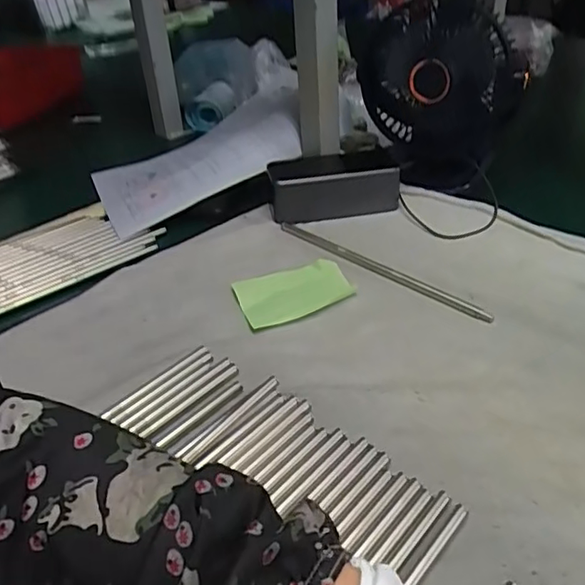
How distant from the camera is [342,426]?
361mm

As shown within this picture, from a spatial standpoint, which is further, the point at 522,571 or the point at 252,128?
the point at 252,128

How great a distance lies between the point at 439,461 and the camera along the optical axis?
33.6 cm

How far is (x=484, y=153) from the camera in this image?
644 millimetres

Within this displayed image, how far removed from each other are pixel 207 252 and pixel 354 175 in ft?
0.56

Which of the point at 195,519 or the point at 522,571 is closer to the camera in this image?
the point at 195,519

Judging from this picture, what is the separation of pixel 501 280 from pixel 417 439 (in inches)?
7.72

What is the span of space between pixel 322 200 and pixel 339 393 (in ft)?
0.84

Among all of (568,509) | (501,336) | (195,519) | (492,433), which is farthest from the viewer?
(501,336)

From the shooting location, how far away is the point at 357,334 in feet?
1.43

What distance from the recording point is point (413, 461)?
0.34 m

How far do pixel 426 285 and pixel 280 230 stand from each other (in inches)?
6.71

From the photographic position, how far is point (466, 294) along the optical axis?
1.534 ft

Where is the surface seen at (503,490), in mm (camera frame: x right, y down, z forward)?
(118, 111, 319)

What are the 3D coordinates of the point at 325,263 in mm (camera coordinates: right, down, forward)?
(29, -26, 506)

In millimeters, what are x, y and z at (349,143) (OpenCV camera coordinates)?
(77, -199, 764)

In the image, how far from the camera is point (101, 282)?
1.701 ft

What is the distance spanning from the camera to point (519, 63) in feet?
3.27

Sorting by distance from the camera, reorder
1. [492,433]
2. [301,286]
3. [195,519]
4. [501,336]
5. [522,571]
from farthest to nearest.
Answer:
[301,286], [501,336], [492,433], [522,571], [195,519]

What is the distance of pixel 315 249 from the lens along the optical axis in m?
0.54

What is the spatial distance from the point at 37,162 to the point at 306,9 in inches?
15.66

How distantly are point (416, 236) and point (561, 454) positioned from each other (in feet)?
0.88

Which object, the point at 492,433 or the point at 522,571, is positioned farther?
the point at 492,433
